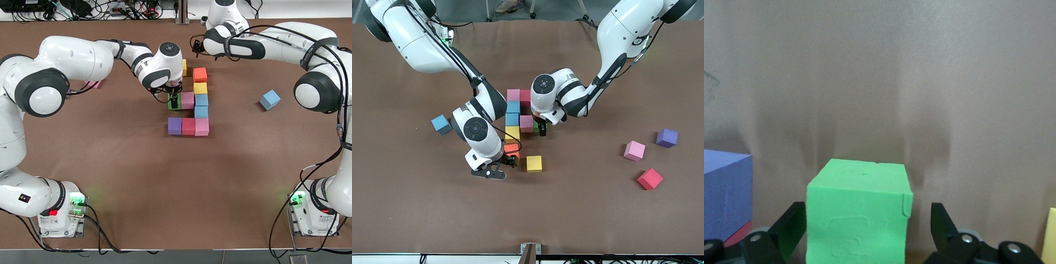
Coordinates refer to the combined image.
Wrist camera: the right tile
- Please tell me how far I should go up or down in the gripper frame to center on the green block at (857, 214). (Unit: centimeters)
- up 2.0 cm
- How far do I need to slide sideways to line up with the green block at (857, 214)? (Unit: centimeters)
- left 0.3 cm
